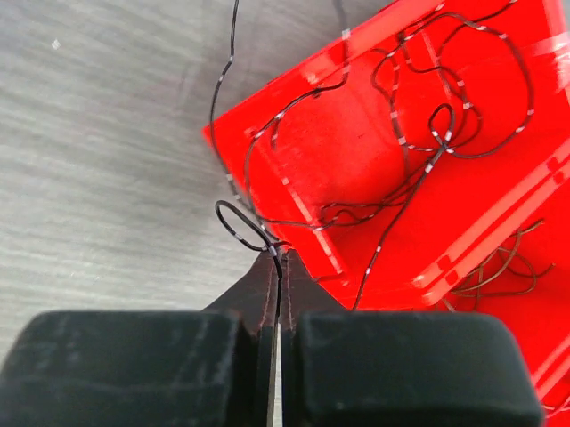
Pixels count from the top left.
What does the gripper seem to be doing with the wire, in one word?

Grasping

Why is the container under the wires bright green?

It isn't green; the container is red.

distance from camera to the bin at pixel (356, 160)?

231 mm

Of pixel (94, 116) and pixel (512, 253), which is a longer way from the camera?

pixel (512, 253)

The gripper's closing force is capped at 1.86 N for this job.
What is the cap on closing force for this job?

The closing force is capped at 1.86 N.

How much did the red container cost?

Can't tell from the photo.

